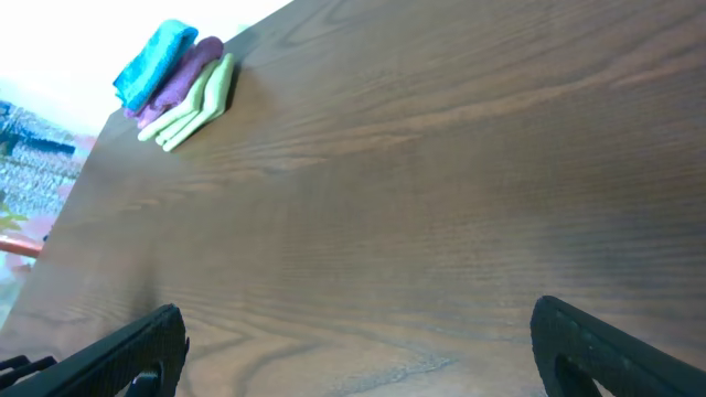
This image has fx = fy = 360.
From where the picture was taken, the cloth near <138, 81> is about 54.5 cm away.
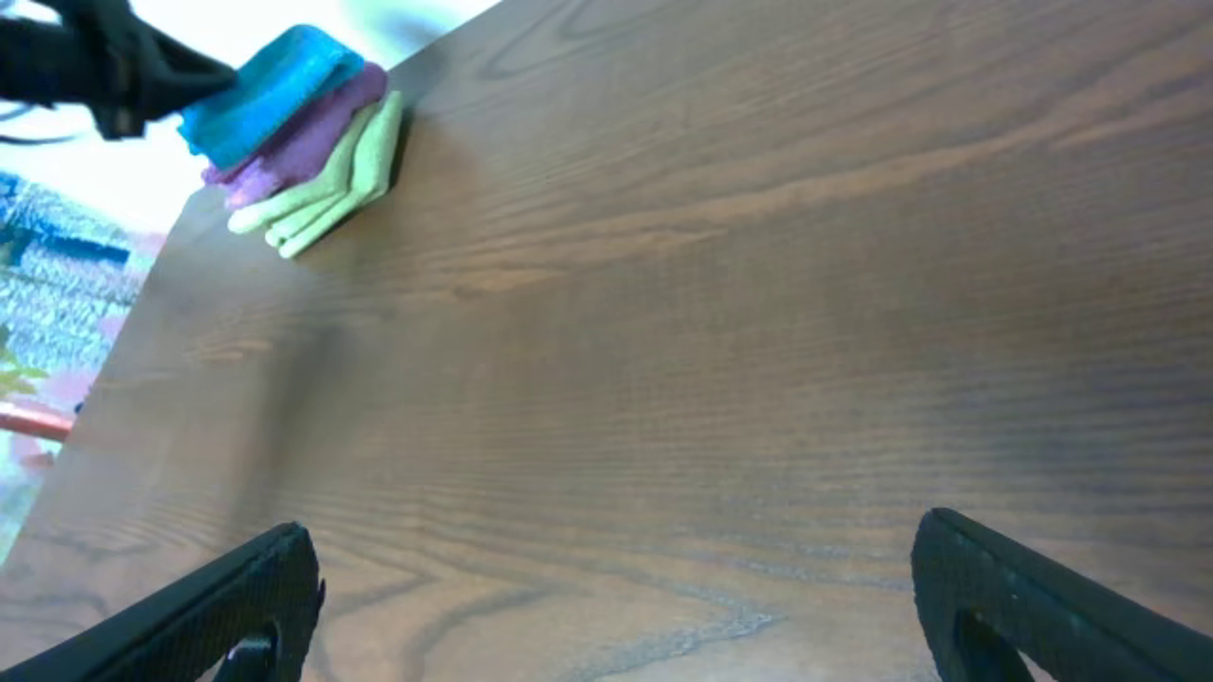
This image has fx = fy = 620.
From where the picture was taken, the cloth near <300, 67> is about 51.8 cm away.
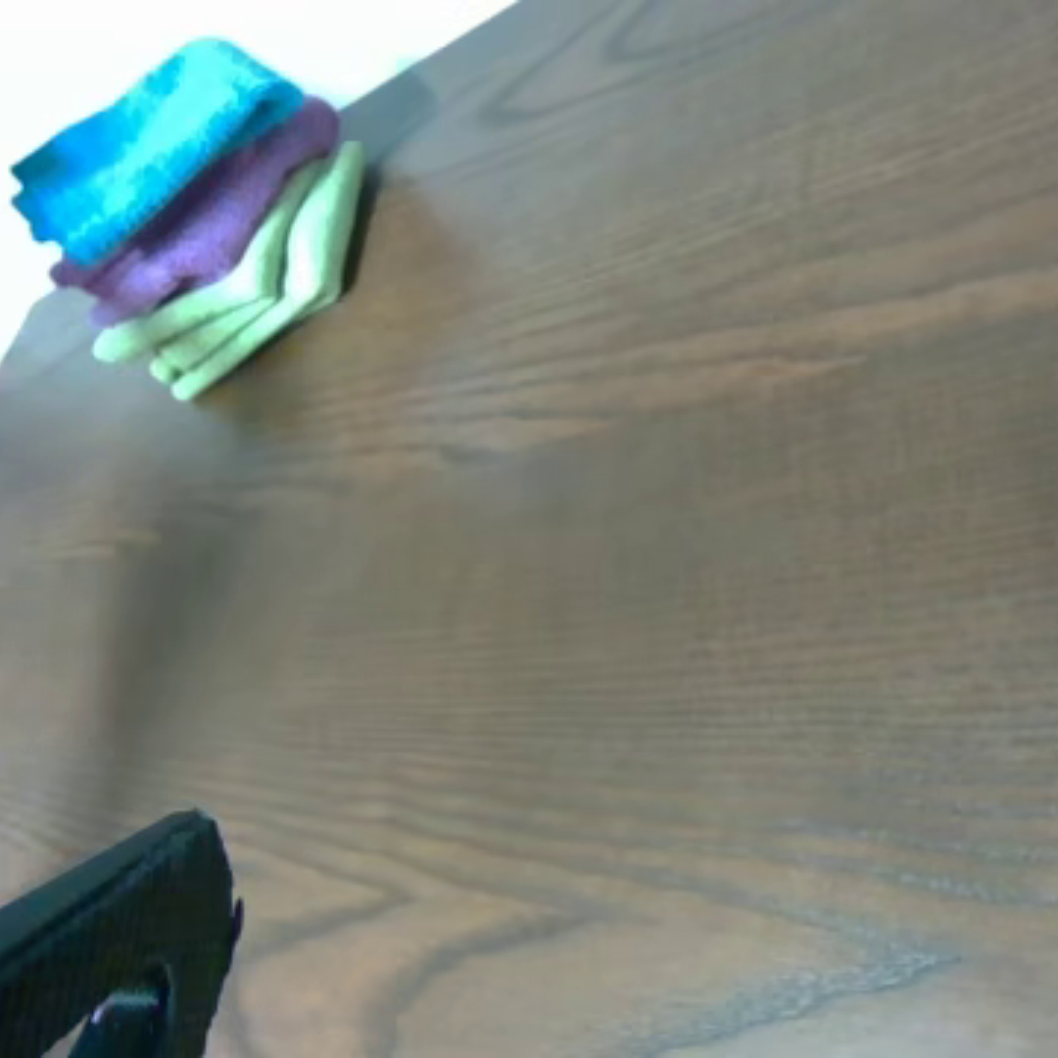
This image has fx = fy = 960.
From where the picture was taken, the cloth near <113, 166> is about 53.4 cm away.
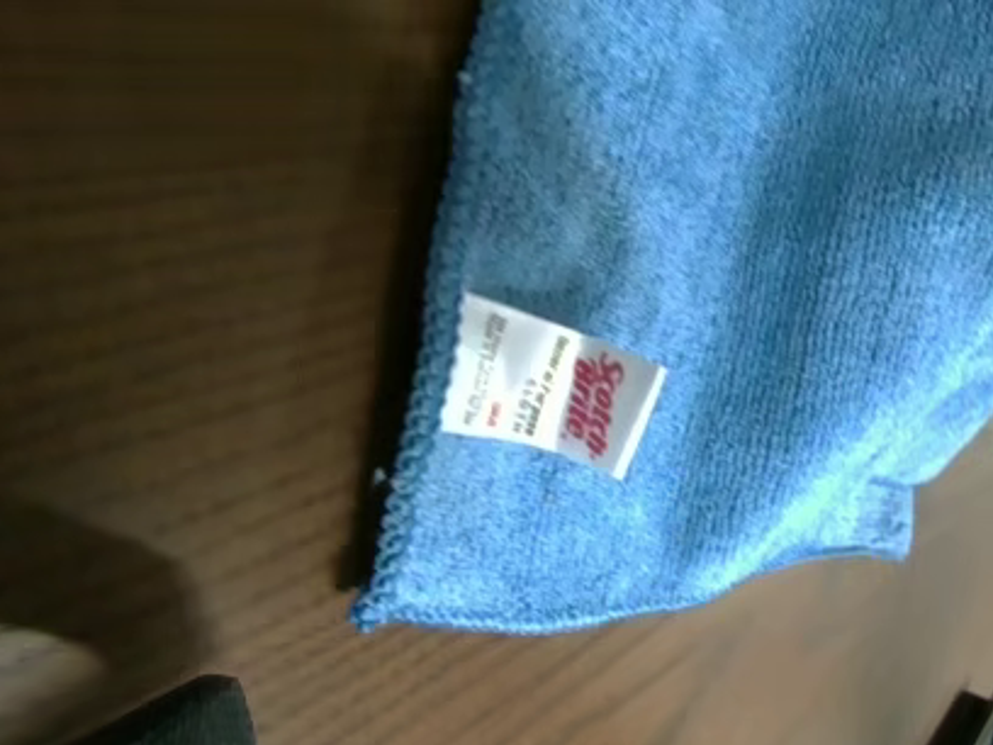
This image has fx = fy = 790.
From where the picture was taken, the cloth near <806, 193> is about 17.5 cm away.
